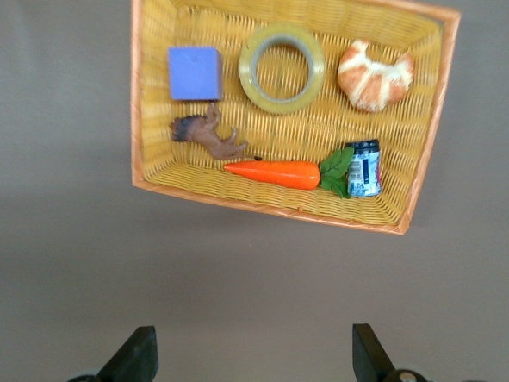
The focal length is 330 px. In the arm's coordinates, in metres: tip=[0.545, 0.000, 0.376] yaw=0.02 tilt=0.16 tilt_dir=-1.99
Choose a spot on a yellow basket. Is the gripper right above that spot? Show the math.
Yellow basket: pixel (167, 167)
Where the gripper would land: (283, 187)
Error right in the picture ≈ -0.172 m
Error up in the picture ≈ 0.031 m
Picture right, in the arm's axes = (cos(yaw), sin(yaw)) = (cos(0.02), sin(0.02)) = (1.000, 0.020)
Picture up, in the arm's axes = (-sin(yaw), cos(yaw)) = (-0.020, 1.000)
Move = error right · picture right + error up · picture up = -0.172 · (1.000, 0.020) + 0.031 · (-0.020, 1.000) = (-0.173, 0.028) m
Target = tip + move = (0.545, 0.000) + (-0.173, 0.028) = (0.372, 0.028) m
Length of the move = √((-0.173)² + 0.028²) = 0.175 m
Lined up (within 0.02 m)? 0.175 ≥ 0.02, so no
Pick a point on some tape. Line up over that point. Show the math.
Tape: pixel (278, 34)
Where the gripper would land: (283, 187)
Error right in the picture ≈ -0.004 m
Error up in the picture ≈ 0.205 m
Picture right, in the arm's axes = (cos(yaw), sin(yaw)) = (cos(0.02), sin(0.02)) = (1.000, 0.020)
Picture up, in the arm's axes = (-sin(yaw), cos(yaw)) = (-0.020, 1.000)
Move = error right · picture right + error up · picture up = -0.004 · (1.000, 0.020) + 0.205 · (-0.020, 1.000) = (-0.008, 0.205) m
Target = tip + move = (0.545, 0.000) + (-0.008, 0.205) = (0.537, 0.205) m
Length of the move = √((-0.008)² + 0.205²) = 0.205 m
Already lined up (within 0.02 m)? 0.205 ≥ 0.02, so no
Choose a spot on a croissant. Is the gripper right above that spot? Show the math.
Croissant: pixel (372, 85)
Where the gripper would land: (283, 187)
Error right in the picture ≈ 0.118 m
Error up in the picture ≈ 0.140 m
Picture right, in the arm's axes = (cos(yaw), sin(yaw)) = (cos(0.02), sin(0.02)) = (1.000, 0.020)
Picture up, in the arm's axes = (-sin(yaw), cos(yaw)) = (-0.020, 1.000)
Move = error right · picture right + error up · picture up = 0.118 · (1.000, 0.020) + 0.140 · (-0.020, 1.000) = (0.115, 0.142) m
Target = tip + move = (0.545, 0.000) + (0.115, 0.142) = (0.660, 0.142) m
Length of the move = √(0.115² + 0.142²) = 0.183 m
Lined up (within 0.02 m)? 0.183 ≥ 0.02, so no
